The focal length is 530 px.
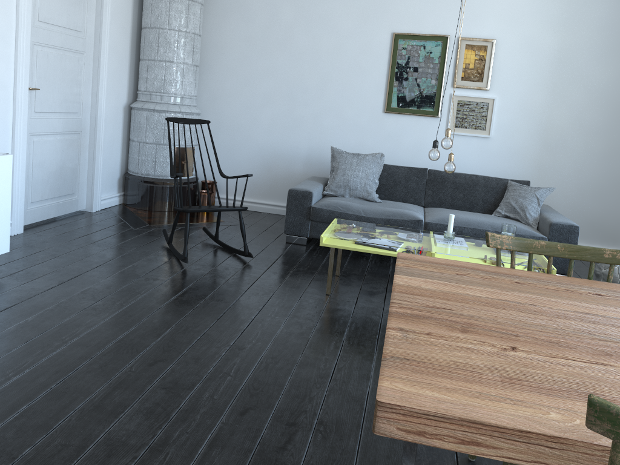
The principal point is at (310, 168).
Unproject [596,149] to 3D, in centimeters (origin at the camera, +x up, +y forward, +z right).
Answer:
(18, 516, 278)

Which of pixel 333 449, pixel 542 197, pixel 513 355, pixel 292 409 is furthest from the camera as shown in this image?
pixel 542 197

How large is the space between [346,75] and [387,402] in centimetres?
488

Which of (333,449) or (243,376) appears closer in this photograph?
(333,449)

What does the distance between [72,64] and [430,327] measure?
435cm

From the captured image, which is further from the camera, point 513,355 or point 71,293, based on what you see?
point 71,293

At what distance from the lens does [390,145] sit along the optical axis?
5544mm

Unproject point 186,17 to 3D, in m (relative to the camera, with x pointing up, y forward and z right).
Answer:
(1.51, 5.32, -1.23)

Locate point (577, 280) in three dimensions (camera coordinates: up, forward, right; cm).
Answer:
(-36, 174, 87)

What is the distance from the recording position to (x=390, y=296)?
3.55m

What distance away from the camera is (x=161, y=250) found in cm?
408

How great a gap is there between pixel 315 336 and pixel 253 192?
3208 mm

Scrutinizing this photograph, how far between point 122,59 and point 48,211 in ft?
5.51

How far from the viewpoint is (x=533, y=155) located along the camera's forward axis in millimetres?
5278

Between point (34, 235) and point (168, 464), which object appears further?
point (34, 235)

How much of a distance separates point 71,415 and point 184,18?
4149 mm

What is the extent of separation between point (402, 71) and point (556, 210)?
81.1 inches

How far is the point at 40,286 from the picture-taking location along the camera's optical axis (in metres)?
3.13

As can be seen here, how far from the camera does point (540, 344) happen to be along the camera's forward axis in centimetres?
120

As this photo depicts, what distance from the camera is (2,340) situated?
2.44 meters

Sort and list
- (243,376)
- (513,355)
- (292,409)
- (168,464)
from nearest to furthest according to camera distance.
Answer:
(513,355), (168,464), (292,409), (243,376)

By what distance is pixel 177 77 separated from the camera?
5.35 m

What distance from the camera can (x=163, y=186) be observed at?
5375mm
